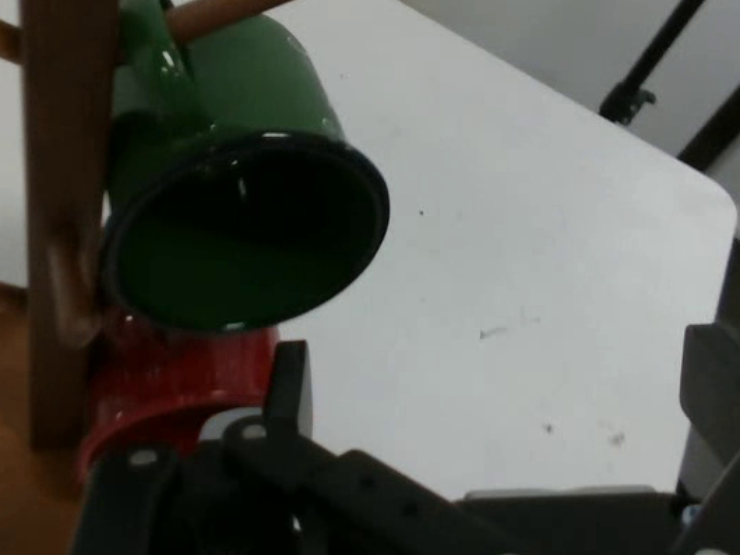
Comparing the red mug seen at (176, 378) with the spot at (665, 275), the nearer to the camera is the red mug seen at (176, 378).
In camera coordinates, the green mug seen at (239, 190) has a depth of 32 cm.
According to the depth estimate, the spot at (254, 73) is 26 cm from the camera.
